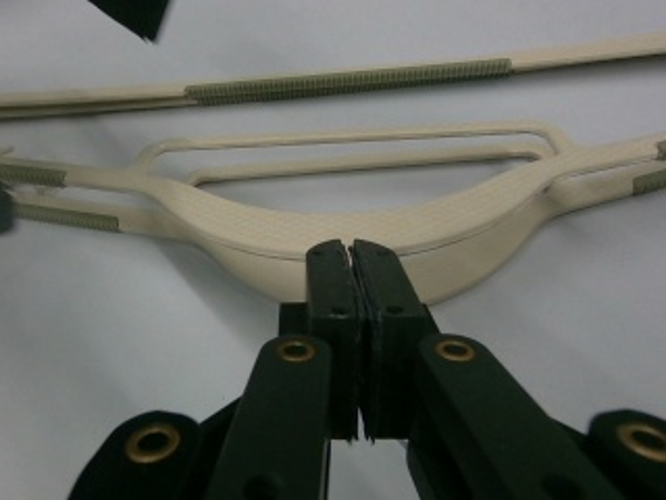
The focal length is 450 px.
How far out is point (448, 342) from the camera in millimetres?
74

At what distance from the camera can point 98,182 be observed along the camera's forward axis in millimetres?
165

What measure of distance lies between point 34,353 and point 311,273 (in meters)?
0.128

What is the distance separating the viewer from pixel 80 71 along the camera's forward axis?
23.7cm

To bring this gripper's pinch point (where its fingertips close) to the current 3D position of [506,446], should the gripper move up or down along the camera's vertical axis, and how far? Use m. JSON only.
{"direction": "down", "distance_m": 0.016}

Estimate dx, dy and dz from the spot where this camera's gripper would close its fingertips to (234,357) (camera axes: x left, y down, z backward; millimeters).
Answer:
(36, 30, -39)

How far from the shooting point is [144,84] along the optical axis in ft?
0.745

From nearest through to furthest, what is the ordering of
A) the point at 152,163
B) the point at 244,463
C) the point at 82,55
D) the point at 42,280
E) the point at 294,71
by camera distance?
the point at 244,463 → the point at 42,280 → the point at 152,163 → the point at 294,71 → the point at 82,55

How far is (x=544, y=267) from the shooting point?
0.531 ft

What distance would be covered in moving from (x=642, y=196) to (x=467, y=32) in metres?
0.115

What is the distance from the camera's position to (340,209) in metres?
0.180

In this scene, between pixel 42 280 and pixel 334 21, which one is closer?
pixel 42 280

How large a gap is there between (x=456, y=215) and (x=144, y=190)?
0.339 ft

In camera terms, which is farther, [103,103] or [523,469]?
[103,103]

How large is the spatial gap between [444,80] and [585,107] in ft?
0.199

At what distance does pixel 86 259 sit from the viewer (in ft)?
0.576

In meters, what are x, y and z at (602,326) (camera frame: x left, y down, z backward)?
(-0.087, 0.025, -0.150)

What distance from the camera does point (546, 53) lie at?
0.215 meters

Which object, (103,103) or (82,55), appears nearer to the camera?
(103,103)

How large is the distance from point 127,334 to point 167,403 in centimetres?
3.1

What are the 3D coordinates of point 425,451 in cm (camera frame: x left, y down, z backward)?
(-1.4, 3.1, -7.0)

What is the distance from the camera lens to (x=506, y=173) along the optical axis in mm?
139

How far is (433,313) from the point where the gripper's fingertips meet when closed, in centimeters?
5.2

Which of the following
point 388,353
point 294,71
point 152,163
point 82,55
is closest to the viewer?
point 388,353

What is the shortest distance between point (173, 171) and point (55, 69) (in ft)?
0.376

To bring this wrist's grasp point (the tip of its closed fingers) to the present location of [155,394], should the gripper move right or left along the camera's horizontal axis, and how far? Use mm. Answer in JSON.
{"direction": "left", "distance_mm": 62}

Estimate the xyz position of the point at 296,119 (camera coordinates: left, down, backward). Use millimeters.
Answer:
(17, -60, -207)
